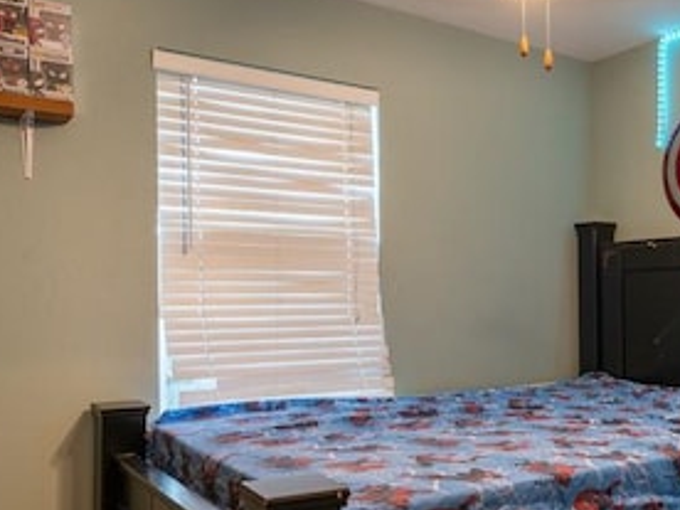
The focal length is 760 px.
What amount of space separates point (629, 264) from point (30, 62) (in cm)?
252

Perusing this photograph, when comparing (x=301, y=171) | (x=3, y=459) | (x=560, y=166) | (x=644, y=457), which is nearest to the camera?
(x=644, y=457)

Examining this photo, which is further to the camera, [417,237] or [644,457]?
[417,237]

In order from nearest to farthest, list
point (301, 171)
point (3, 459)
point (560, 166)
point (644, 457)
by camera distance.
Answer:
point (644, 457) → point (3, 459) → point (301, 171) → point (560, 166)

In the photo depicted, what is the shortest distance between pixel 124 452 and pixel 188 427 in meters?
0.23

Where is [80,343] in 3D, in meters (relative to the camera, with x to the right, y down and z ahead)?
(-0.84, 0.30, 2.81)

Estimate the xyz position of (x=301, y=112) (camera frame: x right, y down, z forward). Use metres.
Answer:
(-0.13, -0.57, 3.21)

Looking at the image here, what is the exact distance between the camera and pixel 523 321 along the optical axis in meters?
3.64

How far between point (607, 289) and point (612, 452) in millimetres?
1814

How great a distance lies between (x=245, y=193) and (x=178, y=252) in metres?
0.34

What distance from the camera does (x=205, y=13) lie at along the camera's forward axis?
3.06 metres

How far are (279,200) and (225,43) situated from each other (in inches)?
24.3

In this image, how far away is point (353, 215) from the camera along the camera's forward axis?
327 centimetres

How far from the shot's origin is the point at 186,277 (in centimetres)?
297

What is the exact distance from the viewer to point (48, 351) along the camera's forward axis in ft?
9.08

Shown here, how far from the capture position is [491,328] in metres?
3.55

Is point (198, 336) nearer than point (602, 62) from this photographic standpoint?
Yes

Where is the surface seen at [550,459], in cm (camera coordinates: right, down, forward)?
(54, 53, 186)

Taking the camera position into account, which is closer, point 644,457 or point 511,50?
point 644,457

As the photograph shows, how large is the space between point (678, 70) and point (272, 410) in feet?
7.93

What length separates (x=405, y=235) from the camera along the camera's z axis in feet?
11.1

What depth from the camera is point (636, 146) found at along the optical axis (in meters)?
3.64

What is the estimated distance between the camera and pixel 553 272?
3.73 meters
